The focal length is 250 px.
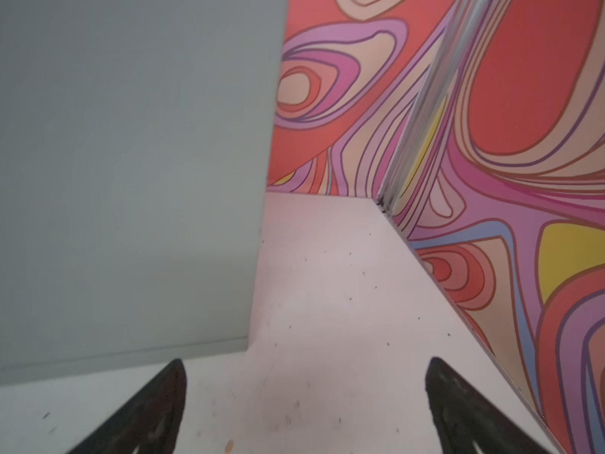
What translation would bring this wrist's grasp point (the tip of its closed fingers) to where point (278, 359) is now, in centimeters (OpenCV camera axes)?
(-2.3, 7.8, 17.0)

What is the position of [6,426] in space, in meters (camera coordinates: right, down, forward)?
(-0.220, 0.139, 0.188)

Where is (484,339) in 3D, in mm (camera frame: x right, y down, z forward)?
(284, 163, 397)

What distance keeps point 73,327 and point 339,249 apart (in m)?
0.329

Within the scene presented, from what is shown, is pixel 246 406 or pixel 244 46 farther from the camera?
pixel 246 406

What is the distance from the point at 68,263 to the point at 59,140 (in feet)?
0.248

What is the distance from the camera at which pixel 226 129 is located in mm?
132

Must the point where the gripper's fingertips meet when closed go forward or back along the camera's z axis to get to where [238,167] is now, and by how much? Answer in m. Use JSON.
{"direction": "forward", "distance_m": 0.051}

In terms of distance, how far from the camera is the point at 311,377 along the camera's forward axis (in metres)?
0.257

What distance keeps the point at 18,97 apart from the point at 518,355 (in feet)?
1.721

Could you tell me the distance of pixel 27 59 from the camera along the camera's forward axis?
9.7 centimetres

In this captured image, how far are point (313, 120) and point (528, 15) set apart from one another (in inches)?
13.00

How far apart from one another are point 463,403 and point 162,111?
15.6cm

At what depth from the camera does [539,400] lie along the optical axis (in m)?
0.325

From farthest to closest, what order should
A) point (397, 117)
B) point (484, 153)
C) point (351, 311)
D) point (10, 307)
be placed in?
point (397, 117) > point (484, 153) > point (351, 311) > point (10, 307)

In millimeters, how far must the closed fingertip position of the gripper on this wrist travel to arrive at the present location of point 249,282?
117

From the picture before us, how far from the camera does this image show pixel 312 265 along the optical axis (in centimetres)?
38.0

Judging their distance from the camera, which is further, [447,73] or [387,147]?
[387,147]

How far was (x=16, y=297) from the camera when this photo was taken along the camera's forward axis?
0.157 m

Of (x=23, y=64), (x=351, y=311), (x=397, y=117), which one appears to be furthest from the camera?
(x=397, y=117)

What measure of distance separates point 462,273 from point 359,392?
0.966 ft

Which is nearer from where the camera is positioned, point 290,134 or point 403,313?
point 403,313

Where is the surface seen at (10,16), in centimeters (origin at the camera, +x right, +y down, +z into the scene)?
(-10.4, -7.1, 9.0)

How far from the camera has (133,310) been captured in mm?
189

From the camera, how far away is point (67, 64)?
0.101m

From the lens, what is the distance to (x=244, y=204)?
0.527 feet

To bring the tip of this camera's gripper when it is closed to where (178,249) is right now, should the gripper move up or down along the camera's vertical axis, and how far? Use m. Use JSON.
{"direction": "up", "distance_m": 0.036}
